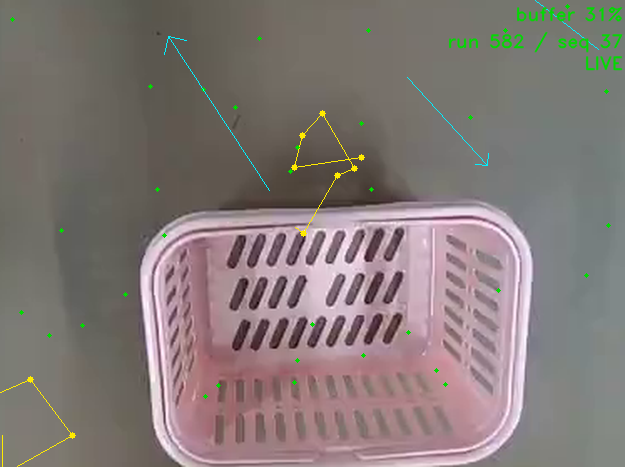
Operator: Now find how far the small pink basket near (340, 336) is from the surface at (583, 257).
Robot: Roughly 9.3 inches.
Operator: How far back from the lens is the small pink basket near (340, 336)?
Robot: I'd say 24.5 inches.
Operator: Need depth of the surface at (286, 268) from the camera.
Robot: Somewhere near 23.8 inches.
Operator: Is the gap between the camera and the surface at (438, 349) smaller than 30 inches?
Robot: Yep.
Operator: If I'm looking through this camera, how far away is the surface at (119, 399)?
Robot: I'd say 24.2 inches.
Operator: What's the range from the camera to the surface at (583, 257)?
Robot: The surface at (583, 257) sits about 24.7 inches away.
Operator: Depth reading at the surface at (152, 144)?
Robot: The surface at (152, 144) sits about 22.5 inches away.
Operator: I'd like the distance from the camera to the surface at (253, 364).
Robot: The depth is 24.4 inches.
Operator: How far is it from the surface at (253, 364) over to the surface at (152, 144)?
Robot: About 9.0 inches.
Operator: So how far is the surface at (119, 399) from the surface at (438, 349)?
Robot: The distance is about 12.3 inches.
